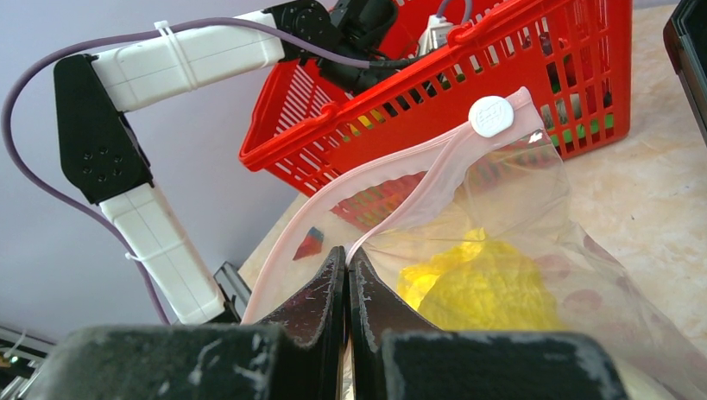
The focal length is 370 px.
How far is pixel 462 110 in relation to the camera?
39.8 centimetres

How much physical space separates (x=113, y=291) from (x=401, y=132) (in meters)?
0.651

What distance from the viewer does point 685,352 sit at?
0.293 m

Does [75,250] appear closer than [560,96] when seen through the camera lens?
No

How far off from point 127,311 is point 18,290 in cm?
17.5

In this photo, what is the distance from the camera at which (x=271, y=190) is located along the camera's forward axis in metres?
0.852

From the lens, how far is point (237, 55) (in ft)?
1.300

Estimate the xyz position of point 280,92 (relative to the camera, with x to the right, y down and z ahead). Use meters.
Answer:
(-0.113, -0.167, 0.581)

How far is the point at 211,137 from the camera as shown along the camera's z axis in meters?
0.750

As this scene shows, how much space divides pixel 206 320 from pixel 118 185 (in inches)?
7.97

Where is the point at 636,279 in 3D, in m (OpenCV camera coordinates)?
(0.269, 0.075, 0.347)

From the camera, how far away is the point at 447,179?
0.154 m

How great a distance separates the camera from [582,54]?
350 mm

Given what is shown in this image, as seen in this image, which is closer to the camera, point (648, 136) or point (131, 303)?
point (648, 136)

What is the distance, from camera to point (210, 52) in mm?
383

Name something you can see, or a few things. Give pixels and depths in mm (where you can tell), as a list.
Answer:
- small red-and-blue block [308, 244]
- white slider [491, 116]: 141 mm

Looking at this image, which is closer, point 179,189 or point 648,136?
point 648,136

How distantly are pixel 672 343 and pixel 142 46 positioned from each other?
53.4 cm
